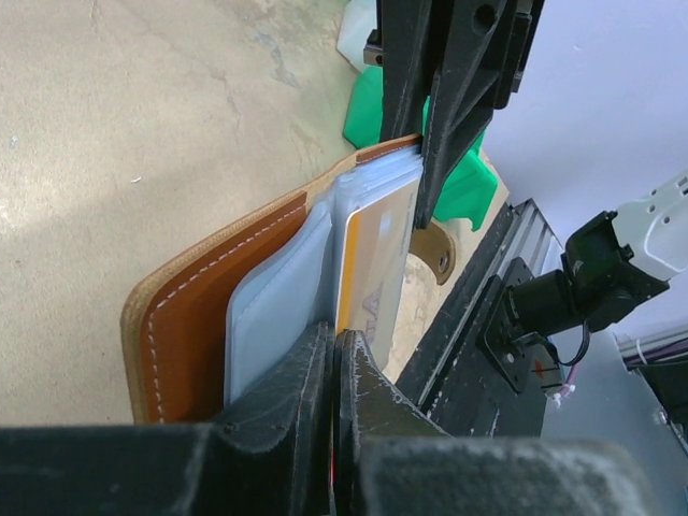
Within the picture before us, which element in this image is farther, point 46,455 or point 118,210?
point 118,210

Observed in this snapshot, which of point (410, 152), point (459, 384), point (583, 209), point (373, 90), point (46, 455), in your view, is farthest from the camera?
point (583, 209)

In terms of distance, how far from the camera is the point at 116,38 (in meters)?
0.291

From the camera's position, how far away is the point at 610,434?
1.839 ft

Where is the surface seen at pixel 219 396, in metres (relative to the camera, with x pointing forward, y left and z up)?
(0.102, 0.027, -0.030)

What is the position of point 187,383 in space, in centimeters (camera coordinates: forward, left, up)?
(9.3, 3.1, -2.5)

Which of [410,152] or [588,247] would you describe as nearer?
[410,152]

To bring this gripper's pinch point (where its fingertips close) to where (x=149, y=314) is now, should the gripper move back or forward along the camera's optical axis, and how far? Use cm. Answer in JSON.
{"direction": "back", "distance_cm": 6.6}

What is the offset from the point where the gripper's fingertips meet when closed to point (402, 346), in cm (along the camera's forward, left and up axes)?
(21.5, -4.8, -4.5)

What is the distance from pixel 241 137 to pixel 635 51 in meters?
0.565

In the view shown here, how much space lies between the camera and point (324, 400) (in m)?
0.093

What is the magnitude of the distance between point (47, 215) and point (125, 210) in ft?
0.120

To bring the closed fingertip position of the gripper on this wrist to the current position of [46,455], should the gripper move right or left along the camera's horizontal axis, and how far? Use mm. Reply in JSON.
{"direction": "left", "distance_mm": 19}

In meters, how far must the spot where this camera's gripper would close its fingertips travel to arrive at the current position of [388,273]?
0.034

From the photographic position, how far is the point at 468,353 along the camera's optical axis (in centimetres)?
42.0

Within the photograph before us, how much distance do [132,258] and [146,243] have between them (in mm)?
12

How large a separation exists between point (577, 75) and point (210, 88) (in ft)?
1.789

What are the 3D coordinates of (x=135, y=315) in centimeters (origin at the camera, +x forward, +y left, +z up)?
(8.2, 3.6, -1.0)

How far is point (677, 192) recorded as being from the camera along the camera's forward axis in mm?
367

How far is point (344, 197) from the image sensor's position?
0.415ft

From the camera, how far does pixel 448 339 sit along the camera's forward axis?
1.357 feet

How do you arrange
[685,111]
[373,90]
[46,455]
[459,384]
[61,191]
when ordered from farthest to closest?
[685,111] → [373,90] → [459,384] → [61,191] → [46,455]

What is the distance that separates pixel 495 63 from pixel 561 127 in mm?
552

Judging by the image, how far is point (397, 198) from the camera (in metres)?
0.151

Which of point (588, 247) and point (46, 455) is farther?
point (588, 247)

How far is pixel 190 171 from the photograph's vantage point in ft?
0.946

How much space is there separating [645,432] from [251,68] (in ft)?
2.363
